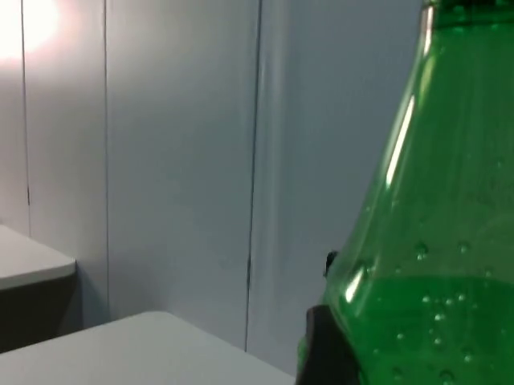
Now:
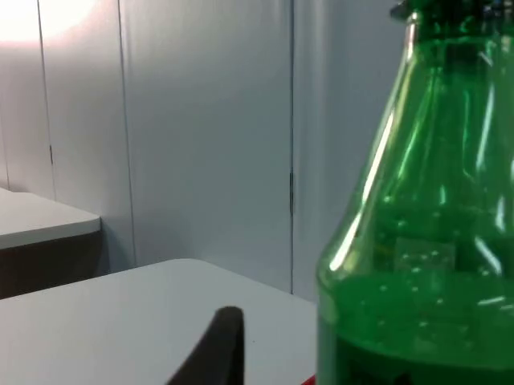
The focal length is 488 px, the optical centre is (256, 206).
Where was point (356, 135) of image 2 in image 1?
[298, 241]
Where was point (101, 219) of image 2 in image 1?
[76, 261]
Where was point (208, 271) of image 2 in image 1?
[176, 326]
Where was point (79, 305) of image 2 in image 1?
[71, 360]
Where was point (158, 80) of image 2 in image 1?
[139, 158]
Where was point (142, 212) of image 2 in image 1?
[117, 264]
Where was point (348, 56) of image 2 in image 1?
[294, 183]
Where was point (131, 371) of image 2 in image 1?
out of view
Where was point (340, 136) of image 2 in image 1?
[287, 239]
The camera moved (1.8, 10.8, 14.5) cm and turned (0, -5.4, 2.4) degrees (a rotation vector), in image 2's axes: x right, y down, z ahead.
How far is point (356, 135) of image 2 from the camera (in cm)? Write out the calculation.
Match in image 1: (298, 241)
Lens distortion: small
With the camera's turn undone = (298, 241) rotated by (0, 5.4, -2.4) degrees = (346, 239)
Parallax in y = 239 - 135 = 104 px
Pixels from centre = 239 - 206 = 33 px
Depth = (focal length * move down - pixels from centre * move ahead) / parallax = (488 * 10.8 - 33 * 14.5) / 104 = (5270.4 - 478.5) / 104 = 4791.9 / 104 = 46.1 cm
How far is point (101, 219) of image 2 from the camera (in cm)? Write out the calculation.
Match in image 1: (76, 261)
Lens distortion: small
With the camera's turn undone = (76, 261) rotated by (0, 5.4, -2.4) degrees = (129, 266)
Parallax in y = 266 - 219 = 47 px
Pixels from centre = 266 - 206 = 60 px
Depth = (focal length * move down - pixels from centre * move ahead) / parallax = (488 * 10.8 - 60 * 14.5) / 47 = (5270.4 - 870) / 47 = 4400.4 / 47 = 93.6 cm
